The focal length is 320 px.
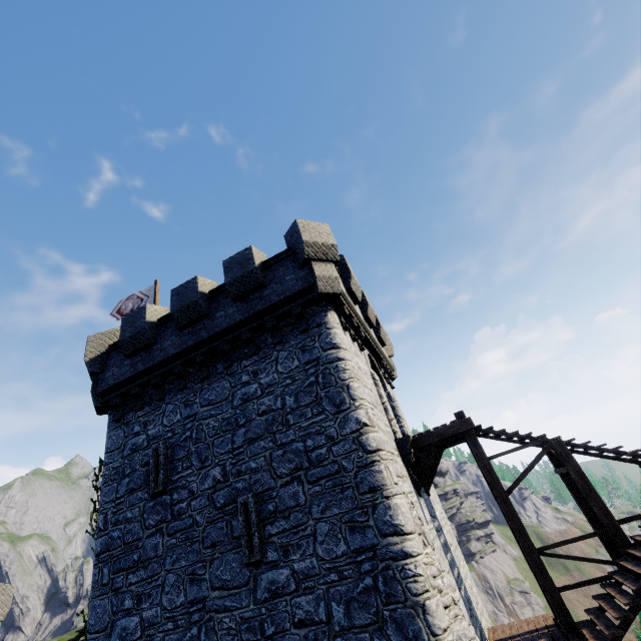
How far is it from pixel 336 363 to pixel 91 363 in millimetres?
10322

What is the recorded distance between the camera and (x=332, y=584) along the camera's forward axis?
23.9 ft

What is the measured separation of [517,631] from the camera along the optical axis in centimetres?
1018

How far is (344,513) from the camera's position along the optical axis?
7.80 meters

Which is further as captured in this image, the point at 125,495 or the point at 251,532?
the point at 125,495

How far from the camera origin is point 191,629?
315 inches

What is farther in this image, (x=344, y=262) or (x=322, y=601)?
(x=344, y=262)

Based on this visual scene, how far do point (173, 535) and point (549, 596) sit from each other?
10.7m

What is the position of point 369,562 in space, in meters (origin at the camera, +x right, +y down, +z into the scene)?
(1.09, 5.42, 7.18)

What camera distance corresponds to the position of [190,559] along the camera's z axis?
8781 millimetres

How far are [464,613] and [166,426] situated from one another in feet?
32.2

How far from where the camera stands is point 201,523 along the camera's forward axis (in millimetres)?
9109

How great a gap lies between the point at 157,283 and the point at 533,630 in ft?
67.2

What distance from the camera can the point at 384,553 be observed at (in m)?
7.14

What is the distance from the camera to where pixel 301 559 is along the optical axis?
772 centimetres

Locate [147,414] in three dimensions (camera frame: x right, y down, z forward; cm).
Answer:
(-633, 343, 1173)

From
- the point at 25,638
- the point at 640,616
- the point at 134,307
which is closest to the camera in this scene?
the point at 134,307

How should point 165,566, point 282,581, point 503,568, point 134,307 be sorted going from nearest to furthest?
point 282,581 < point 165,566 < point 134,307 < point 503,568

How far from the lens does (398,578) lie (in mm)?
6852

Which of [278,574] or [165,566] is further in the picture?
[165,566]

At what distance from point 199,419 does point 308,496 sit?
4.62 metres

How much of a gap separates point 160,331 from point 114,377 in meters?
2.52

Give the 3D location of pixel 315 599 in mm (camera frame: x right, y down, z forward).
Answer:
(-102, 6323, 7266)
